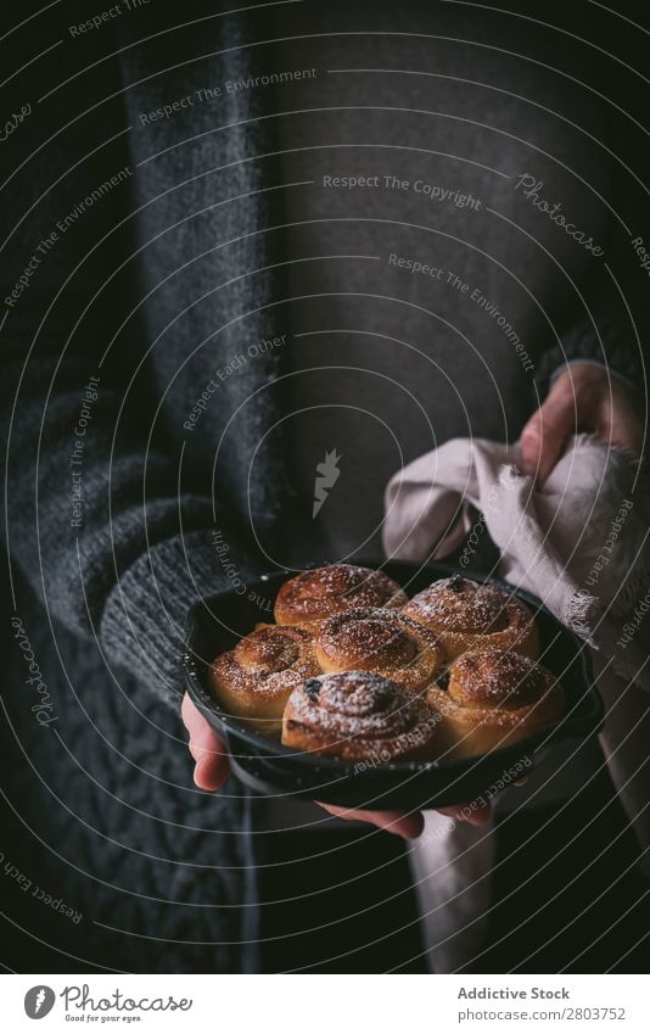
### Pick the nearer of the black baking pan seen at 377,777 and pixel 247,249.
black baking pan seen at 377,777

### Pick the nearer of pixel 324,759 and the sweater cuff seen at 167,605.
pixel 324,759

### What's the spatial distance between pixel 247,249 and the black baking pan seen at 377,777? Measure in metres.
0.388

### Say the depth of pixel 189,95. Measure in metres.
0.717

### Pixel 324,759 is how far from the sweater cuff seen at 167,605? Measure in metres.
0.240

